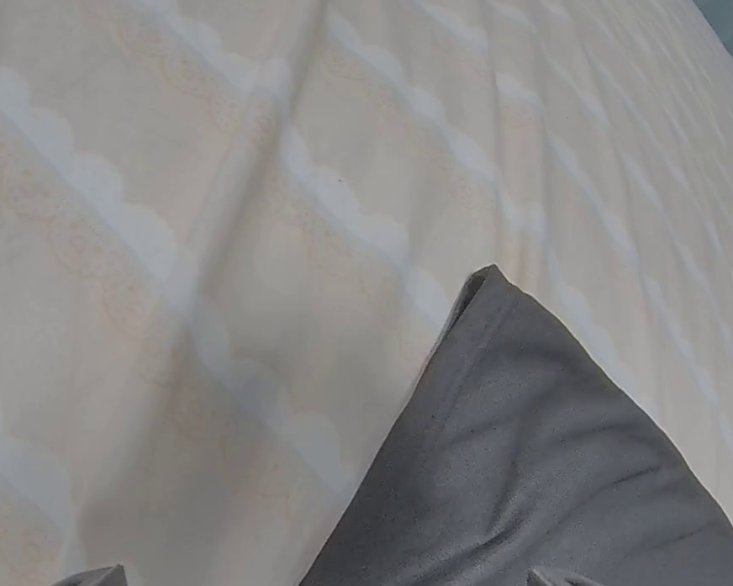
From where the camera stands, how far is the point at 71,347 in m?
0.114

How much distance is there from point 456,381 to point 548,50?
263 mm

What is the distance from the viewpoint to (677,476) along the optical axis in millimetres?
233

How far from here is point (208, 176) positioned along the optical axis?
150mm

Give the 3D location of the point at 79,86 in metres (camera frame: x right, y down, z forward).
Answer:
(-0.105, -0.082, 0.139)

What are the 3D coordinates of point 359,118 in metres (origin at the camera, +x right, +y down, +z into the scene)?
(-0.002, -0.077, 0.190)

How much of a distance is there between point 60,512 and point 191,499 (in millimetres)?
41

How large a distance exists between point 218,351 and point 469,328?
0.097 metres

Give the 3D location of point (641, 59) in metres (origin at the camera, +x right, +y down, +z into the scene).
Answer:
(0.285, -0.249, 0.396)

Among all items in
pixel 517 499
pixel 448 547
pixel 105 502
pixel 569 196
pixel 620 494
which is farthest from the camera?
pixel 569 196

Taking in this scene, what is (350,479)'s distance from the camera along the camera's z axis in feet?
0.472

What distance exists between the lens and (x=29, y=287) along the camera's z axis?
113 millimetres

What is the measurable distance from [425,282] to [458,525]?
9.8 centimetres

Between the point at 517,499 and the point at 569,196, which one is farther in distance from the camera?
the point at 569,196

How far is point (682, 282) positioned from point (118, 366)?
366 millimetres

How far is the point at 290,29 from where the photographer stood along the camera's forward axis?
187 millimetres

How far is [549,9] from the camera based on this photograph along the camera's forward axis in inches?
12.60

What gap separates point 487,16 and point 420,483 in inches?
11.29

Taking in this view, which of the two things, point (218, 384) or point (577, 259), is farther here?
point (577, 259)

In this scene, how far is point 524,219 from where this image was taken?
219 mm

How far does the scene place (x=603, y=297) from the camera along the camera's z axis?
240mm

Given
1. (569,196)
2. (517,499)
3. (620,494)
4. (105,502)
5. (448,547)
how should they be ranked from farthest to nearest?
(569,196)
(620,494)
(517,499)
(448,547)
(105,502)

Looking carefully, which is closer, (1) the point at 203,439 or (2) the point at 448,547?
(1) the point at 203,439
